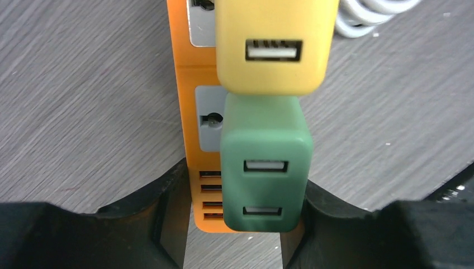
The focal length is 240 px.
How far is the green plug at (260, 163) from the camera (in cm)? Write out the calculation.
Real size ≈ 2.6 cm
Opposite edges: (221, 161), (310, 166)
Apparent size = √((310 − 221)² + (166 − 161)²) = 89 px
Depth = focal length × real size ÷ apparent size = 240 × 2.6 ÷ 89 = 7.0 cm
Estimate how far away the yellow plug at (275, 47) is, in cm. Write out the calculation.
Real size ≈ 3.0 cm
Opposite edges: (216, 47), (330, 47)
Apparent size = 330 − 216 = 114 px
Depth = focal length × real size ÷ apparent size = 240 × 3.0 ÷ 114 = 6.3 cm
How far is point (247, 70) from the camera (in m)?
0.065
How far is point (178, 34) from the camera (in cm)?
9.2
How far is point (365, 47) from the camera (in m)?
0.160
